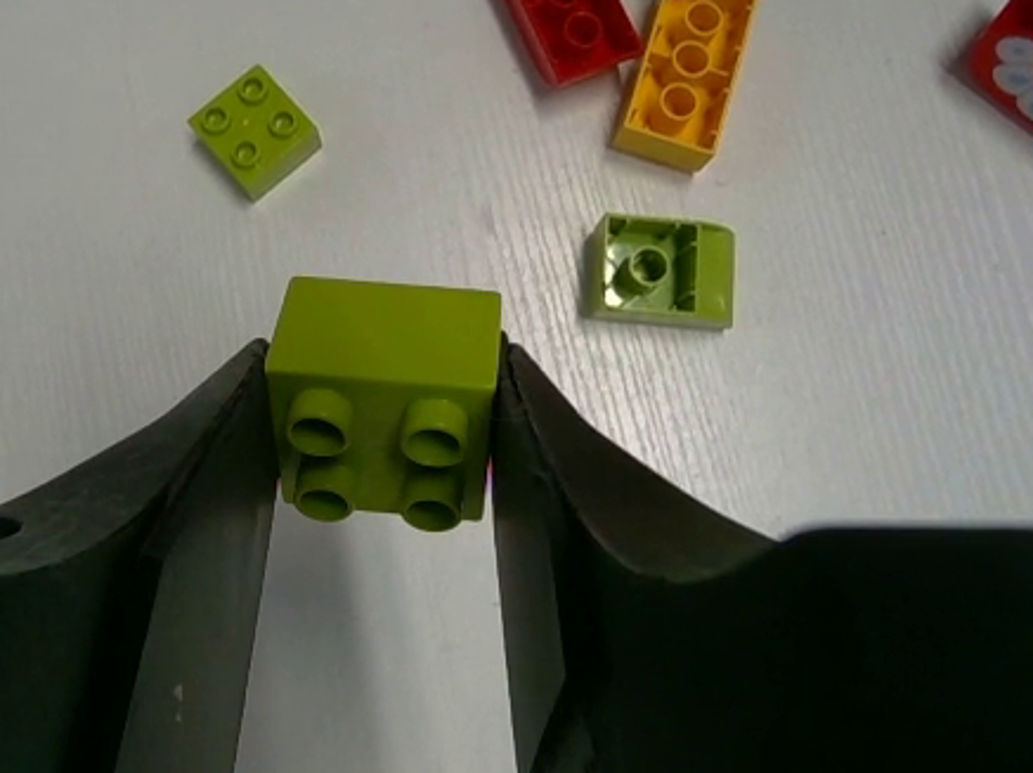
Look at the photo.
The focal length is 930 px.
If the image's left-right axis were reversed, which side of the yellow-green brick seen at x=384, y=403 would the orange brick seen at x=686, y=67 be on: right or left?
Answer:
Left
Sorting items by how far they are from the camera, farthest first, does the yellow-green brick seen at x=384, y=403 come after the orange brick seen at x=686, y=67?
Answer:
Yes
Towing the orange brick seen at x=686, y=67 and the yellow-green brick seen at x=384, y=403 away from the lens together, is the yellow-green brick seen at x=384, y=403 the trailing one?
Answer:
Yes
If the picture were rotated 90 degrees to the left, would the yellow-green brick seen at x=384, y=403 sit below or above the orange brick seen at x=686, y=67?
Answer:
Below
